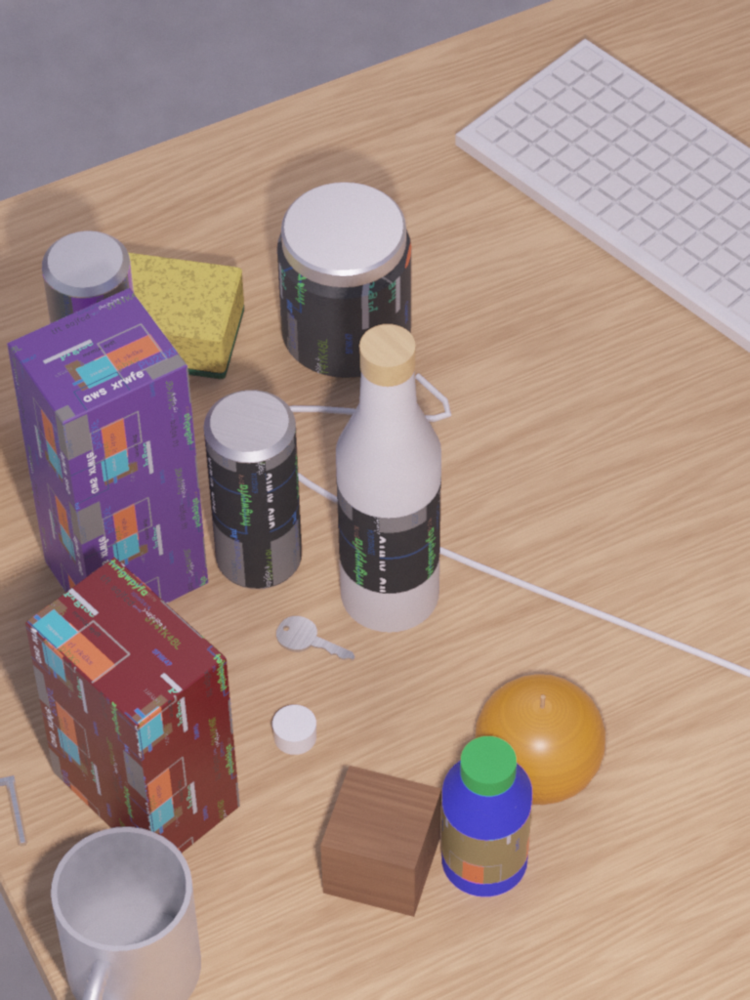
what is distance of the box at pixel [135, 708] to the camera
No need to be exact. about 150 cm
Can you tell me which is farther away, the can at pixel [254, 488] or the surface at [705, 95]? the surface at [705, 95]
Measure the box at pixel [135, 708] to the surface at [32, 989], straight line. No need to be exact. about 107 cm
Find the depth of the key at pixel [307, 638]. No need to be exact. about 171 cm
